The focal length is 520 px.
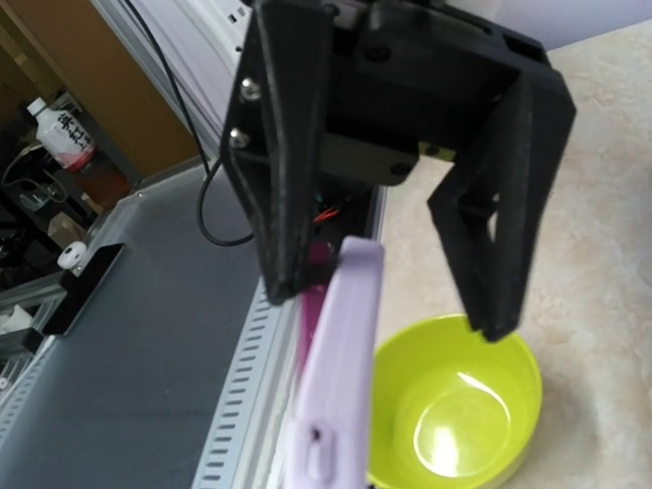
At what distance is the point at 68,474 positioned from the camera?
1.479 feet

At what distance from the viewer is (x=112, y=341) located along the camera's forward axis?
1.896 ft

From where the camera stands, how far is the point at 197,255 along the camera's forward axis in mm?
618

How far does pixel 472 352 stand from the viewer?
12.21 inches

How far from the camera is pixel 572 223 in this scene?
0.371 meters

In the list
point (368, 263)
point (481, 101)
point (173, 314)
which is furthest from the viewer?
point (173, 314)

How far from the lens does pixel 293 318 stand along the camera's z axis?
452 mm

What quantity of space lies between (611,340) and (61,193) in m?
3.608

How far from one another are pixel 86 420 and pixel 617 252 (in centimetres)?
51.1

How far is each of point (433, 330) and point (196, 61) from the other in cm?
55.3

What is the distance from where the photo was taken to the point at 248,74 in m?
0.161

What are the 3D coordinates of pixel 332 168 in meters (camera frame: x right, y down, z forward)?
(0.004, -0.028, 0.193)

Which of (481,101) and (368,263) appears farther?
(481,101)

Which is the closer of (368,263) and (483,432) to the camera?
(368,263)

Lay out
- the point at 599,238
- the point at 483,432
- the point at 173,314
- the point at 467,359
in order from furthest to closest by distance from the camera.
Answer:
the point at 173,314 > the point at 599,238 > the point at 467,359 > the point at 483,432

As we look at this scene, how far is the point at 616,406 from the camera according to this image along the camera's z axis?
0.861 feet

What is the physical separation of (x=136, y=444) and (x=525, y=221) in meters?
0.418

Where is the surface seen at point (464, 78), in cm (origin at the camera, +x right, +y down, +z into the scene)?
(4.4, -5.1, 15.2)

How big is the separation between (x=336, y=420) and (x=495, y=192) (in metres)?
0.117

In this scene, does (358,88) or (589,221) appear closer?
(358,88)

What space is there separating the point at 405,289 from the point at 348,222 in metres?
0.110

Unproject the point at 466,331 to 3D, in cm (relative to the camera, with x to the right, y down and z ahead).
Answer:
(8.7, 5.2, 30.5)

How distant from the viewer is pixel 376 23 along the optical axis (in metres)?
0.138
